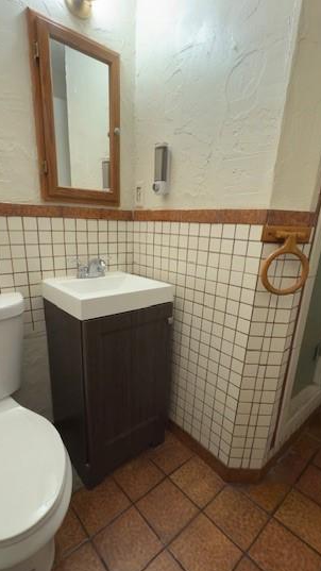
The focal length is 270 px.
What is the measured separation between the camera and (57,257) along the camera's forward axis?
1281 millimetres

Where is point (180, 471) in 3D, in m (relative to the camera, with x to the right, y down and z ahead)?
(0.09, 0.90, 1.24)

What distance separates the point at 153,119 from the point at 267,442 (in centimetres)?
157

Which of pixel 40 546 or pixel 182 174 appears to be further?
pixel 182 174

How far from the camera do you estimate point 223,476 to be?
1206 millimetres

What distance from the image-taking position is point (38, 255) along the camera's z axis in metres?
1.22

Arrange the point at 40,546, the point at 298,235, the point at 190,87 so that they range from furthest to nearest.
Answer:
the point at 190,87
the point at 298,235
the point at 40,546

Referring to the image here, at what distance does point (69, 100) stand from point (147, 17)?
53cm

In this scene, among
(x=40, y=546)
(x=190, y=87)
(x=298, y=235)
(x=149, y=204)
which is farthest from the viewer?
(x=149, y=204)

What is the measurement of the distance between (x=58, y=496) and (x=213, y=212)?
3.49 ft

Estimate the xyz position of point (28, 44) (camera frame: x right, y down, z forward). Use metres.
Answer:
(-0.51, -0.92, 1.09)

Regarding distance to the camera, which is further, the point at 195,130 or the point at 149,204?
the point at 149,204

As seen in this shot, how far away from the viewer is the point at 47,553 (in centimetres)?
82

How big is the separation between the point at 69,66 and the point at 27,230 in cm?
72

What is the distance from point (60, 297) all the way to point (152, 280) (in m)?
0.51

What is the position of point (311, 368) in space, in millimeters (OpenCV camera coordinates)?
(888, 494, 1583)

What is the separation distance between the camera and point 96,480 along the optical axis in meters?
1.12

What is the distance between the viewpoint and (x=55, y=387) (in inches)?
50.0

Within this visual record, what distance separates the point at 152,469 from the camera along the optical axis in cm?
124

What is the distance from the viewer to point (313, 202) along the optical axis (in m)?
0.97

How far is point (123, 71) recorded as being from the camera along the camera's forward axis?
4.50ft

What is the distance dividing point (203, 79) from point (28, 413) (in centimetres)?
142

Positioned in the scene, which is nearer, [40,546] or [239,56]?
[40,546]
